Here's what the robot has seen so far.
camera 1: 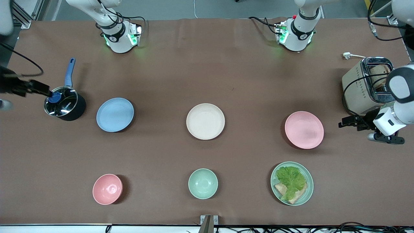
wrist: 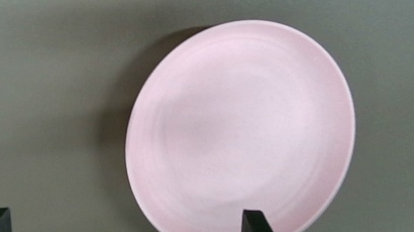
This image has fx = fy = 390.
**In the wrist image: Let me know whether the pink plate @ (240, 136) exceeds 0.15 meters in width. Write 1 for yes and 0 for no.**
1

